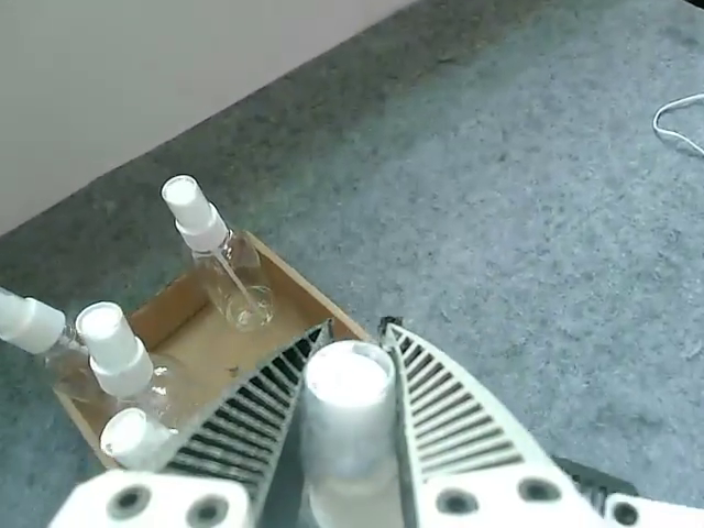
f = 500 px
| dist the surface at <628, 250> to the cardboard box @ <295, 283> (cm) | 24.0 |
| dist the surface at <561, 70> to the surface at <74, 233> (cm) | 45.4 |
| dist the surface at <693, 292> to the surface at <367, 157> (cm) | 26.0 |
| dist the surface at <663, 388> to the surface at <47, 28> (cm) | 46.8 |
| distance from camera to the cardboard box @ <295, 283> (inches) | 12.8 |
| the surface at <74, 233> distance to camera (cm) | 41.0 |
